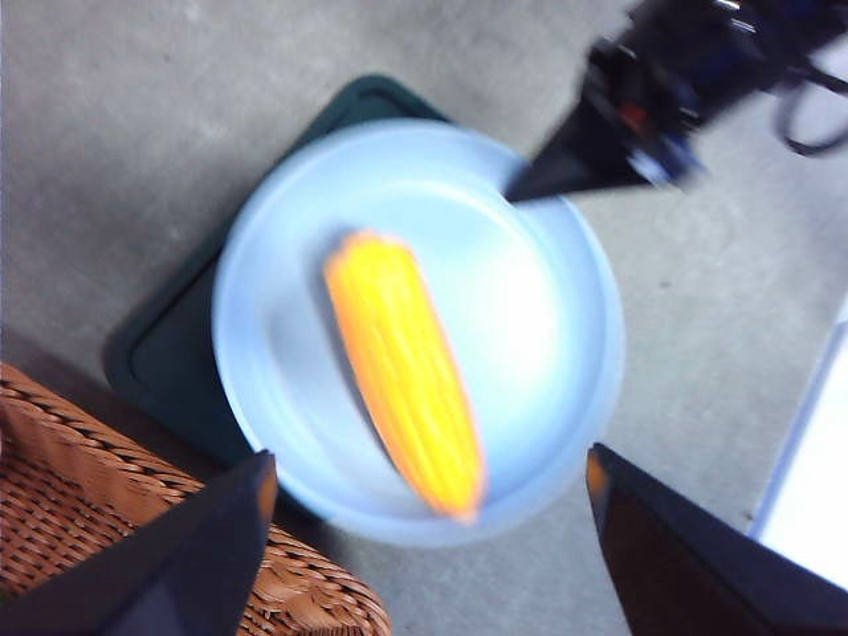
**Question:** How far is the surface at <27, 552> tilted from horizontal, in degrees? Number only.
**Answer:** 1

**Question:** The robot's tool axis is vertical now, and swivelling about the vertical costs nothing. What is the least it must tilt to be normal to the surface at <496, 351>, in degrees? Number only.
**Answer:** 19

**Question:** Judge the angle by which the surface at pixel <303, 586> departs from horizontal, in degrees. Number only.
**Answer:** 60

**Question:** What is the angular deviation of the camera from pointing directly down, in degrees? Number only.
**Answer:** 18

